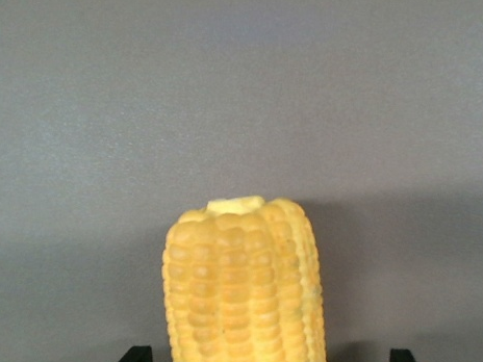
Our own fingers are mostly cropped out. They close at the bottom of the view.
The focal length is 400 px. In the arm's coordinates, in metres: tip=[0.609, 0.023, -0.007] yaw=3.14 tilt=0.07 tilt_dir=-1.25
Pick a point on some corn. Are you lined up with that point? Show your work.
Corn: at (239, 259)
Going straight down, the gripper lands at: (274, 358)
Offset right in the image ≈ -0.005 m
Offset up in the image ≈ 0.049 m
Image right, in the arm's axes = (cos(yaw), sin(yaw)) = (cos(3.14), sin(3.14)) = (-1.000, 0.002)
Image up, in the arm's axes = (-sin(yaw), cos(yaw)) = (-0.002, -1.000)
Move = offset right * image right + offset up * image up = -0.005 * (-1.000, 0.002) + 0.049 * (-0.002, -1.000) = (0.005, -0.049) m
Target = tip + move = (0.609, 0.023) + (0.005, -0.049) = (0.614, -0.026) m
Distance to move = sqrt(0.005^2 + (-0.049)^2) = 0.049 m
Lined up (within 0.02 m)? 0.049 >= 0.02, so no
